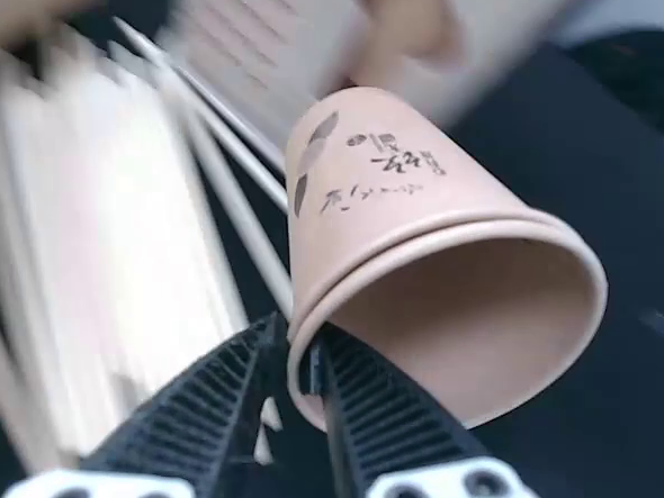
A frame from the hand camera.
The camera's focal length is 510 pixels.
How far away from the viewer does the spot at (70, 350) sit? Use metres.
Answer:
Roughly 0.199 m.
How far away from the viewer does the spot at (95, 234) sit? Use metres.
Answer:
Roughly 0.216 m.
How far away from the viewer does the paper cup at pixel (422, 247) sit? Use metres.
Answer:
Roughly 0.100 m.
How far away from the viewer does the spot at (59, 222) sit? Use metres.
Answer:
Roughly 0.211 m.
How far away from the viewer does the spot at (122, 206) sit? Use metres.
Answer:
Roughly 0.223 m.
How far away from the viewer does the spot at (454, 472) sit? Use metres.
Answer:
Roughly 0.079 m.
